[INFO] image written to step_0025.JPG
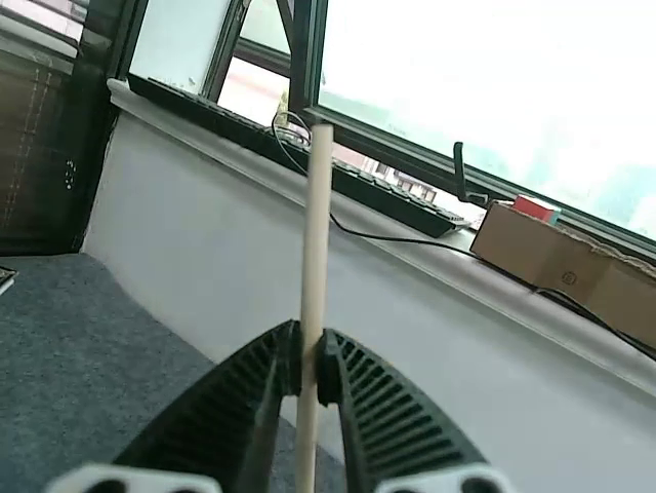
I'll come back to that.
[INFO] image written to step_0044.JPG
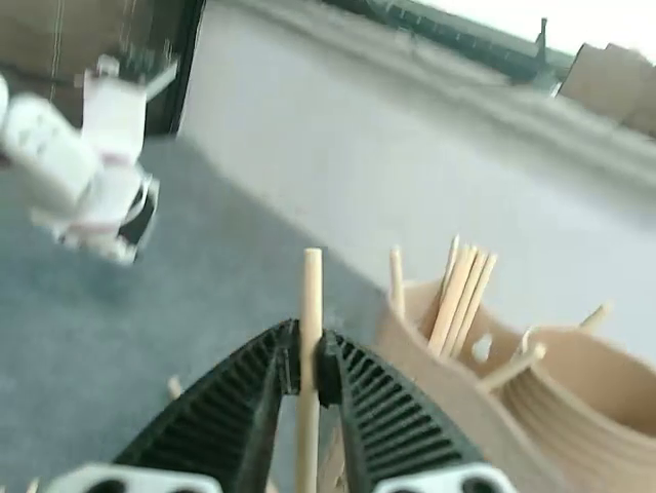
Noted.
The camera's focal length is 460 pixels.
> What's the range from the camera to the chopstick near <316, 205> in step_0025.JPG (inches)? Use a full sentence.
As far as I can tell, the chopstick near <316, 205> in step_0025.JPG is 4.9in from the camera.
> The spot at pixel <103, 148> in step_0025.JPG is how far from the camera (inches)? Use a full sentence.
The spot at pixel <103, 148> in step_0025.JPG appears at a camera distance of 25.1in.
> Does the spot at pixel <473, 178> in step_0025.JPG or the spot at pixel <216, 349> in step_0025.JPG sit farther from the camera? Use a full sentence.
Ranking the spot at pixel <473, 178> in step_0025.JPG and the spot at pixel <216, 349> in step_0025.JPG by depth, the farther comes out as the spot at pixel <473, 178> in step_0025.JPG.
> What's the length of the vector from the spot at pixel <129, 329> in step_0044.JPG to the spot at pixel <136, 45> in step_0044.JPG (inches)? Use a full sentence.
The distance separating the spot at pixel <129, 329> in step_0044.JPG and the spot at pixel <136, 45> in step_0044.JPG is roughly 17.3in.
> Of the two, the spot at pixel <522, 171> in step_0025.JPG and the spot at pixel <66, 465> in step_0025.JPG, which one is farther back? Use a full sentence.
When the spot at pixel <522, 171> in step_0025.JPG and the spot at pixel <66, 465> in step_0025.JPG are compared by camera distance, the farther is the spot at pixel <522, 171> in step_0025.JPG.
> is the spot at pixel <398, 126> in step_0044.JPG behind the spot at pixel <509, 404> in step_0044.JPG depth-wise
yes
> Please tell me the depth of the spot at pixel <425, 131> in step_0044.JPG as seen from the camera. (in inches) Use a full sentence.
The photo places the spot at pixel <425, 131> in step_0044.JPG at a depth of 20.0in.
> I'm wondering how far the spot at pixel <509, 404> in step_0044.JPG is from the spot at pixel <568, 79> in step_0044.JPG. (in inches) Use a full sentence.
Between the spot at pixel <568, 79> in step_0044.JPG and the spot at pixel <509, 404> in step_0044.JPG, the distance is 12.6in.
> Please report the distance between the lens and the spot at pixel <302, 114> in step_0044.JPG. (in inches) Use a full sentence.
The depth of the spot at pixel <302, 114> in step_0044.JPG is 23.7in.
